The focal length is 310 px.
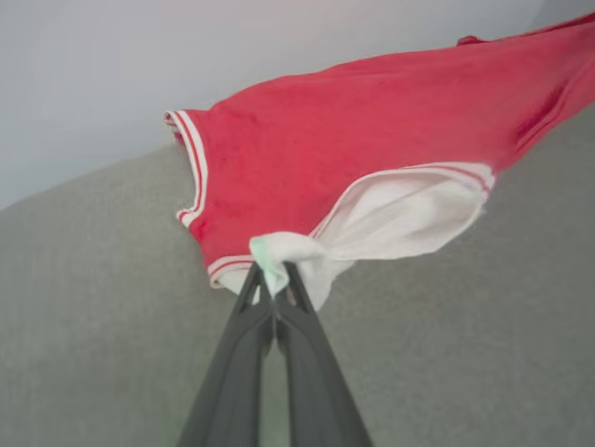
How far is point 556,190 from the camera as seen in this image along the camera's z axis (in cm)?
24.2

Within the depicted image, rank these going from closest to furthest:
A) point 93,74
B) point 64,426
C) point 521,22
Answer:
point 64,426 < point 93,74 < point 521,22

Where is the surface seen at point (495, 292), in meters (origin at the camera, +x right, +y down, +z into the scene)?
(0.129, 0.045, 0.205)

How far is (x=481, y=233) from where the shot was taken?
22.5 centimetres

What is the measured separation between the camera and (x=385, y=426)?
173 millimetres

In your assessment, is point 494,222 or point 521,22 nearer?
point 494,222

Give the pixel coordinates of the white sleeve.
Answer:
(403, 216)

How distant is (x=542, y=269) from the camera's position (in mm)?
211

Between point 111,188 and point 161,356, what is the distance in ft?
0.557

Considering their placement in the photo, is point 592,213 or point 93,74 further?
point 93,74

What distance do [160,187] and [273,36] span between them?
24.6 centimetres

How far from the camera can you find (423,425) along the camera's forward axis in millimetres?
173

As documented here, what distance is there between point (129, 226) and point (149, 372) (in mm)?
121

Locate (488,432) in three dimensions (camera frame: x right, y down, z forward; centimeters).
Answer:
(10.5, 11.5, 17.1)

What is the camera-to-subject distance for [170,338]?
200mm

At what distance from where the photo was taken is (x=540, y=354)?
18.8cm

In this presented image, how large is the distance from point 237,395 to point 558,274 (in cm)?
23.9

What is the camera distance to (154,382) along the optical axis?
18.8 centimetres
